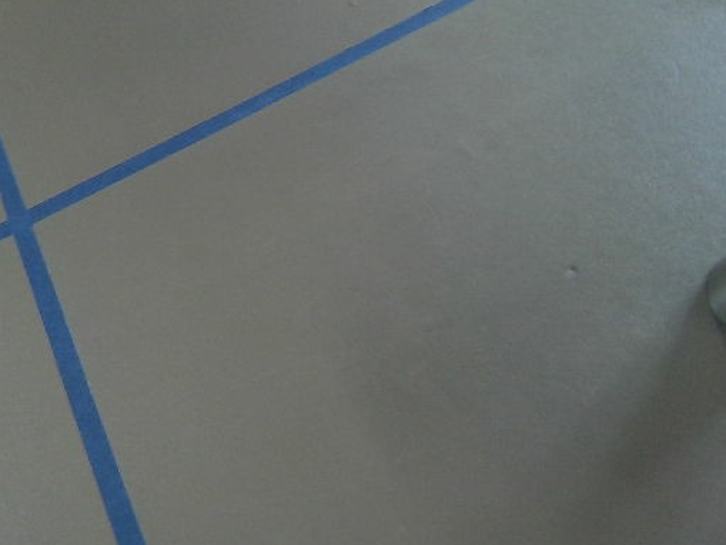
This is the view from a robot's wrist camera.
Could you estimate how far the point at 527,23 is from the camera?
I'd estimate 0.343 meters.
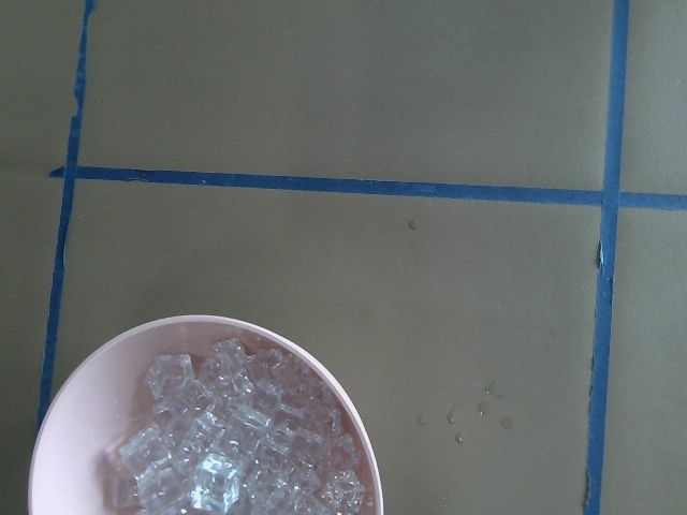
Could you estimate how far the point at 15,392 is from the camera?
I'd estimate 0.393 meters.
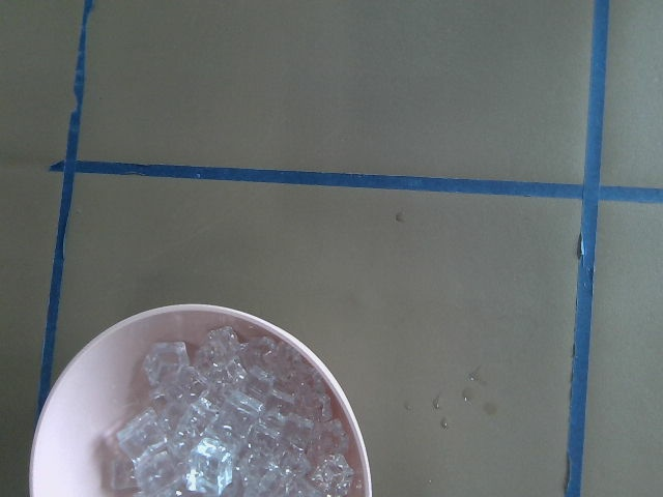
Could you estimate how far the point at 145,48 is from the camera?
I'd estimate 0.393 meters.
